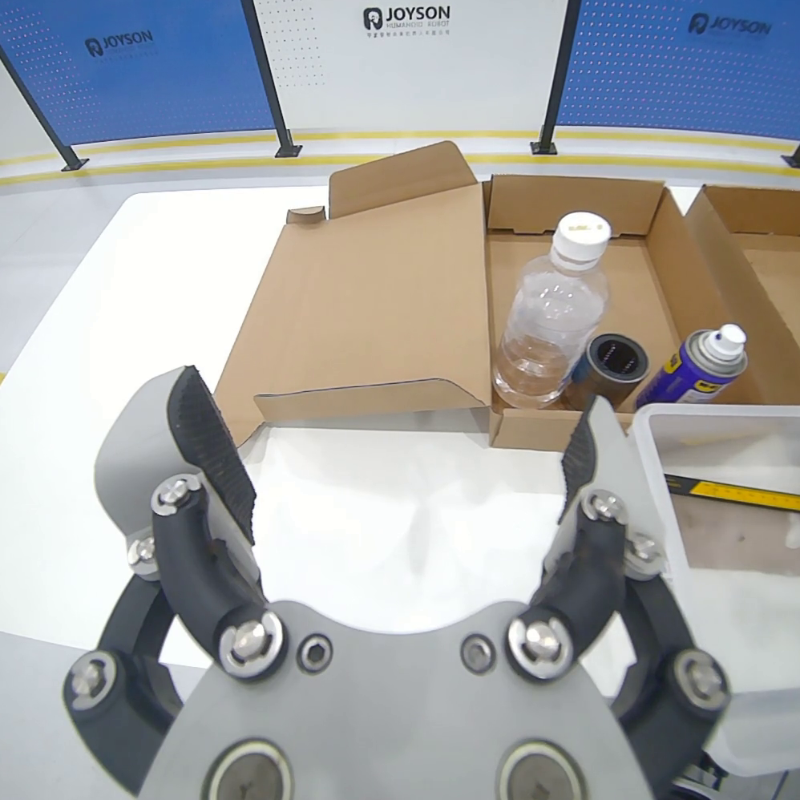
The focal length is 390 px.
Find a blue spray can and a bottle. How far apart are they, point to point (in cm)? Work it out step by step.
Blue spray can: at (709, 361), depth ~ 27.1 cm
Bottle: at (559, 308), depth ~ 25.8 cm
Gap across the image ~ 12.2 cm
Depth gap = 27.1 - 25.8 = 1.3 cm
Straight-line distance = sqrt(gap across the image**2 + depth gap**2) = sqrt(12.2**2 + 1.3**2) = 12.3 cm
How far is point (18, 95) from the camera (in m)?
2.075
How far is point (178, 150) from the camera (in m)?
2.266
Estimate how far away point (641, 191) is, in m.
0.440
